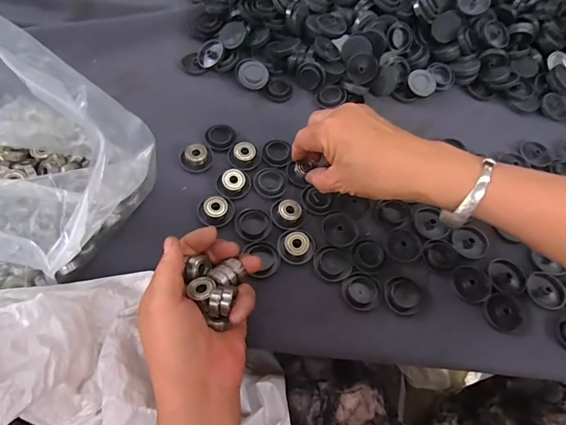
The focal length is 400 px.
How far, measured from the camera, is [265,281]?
1.153 feet

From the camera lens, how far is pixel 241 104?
1.468 feet

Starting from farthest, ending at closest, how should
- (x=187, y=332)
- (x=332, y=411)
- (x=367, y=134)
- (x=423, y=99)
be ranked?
(x=423, y=99), (x=332, y=411), (x=367, y=134), (x=187, y=332)

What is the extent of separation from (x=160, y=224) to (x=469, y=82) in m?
0.39

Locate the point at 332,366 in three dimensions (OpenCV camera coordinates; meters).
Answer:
(0.047, 0.147, 0.384)

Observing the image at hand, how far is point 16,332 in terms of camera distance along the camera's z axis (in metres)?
0.24

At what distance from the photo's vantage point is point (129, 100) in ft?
1.41

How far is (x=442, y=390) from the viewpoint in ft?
2.28

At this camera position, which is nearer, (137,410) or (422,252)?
(137,410)

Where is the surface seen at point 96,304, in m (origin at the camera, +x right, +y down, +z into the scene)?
(-0.141, 0.069, 0.300)

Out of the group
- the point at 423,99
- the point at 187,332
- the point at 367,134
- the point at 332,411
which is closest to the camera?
the point at 187,332

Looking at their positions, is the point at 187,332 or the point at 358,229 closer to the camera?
the point at 187,332

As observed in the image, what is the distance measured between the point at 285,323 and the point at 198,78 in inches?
11.51

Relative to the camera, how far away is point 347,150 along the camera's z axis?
1.027ft

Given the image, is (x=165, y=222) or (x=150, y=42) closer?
(x=165, y=222)

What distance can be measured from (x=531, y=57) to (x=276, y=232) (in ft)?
1.25

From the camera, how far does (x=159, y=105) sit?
43.6cm

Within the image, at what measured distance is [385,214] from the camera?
1.319 ft

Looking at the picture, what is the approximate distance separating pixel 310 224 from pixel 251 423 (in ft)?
0.57

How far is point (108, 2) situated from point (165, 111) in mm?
188

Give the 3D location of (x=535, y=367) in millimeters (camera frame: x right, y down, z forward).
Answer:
(210, 129, 340)

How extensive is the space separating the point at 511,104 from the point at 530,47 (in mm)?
77

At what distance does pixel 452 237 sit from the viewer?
0.38 m
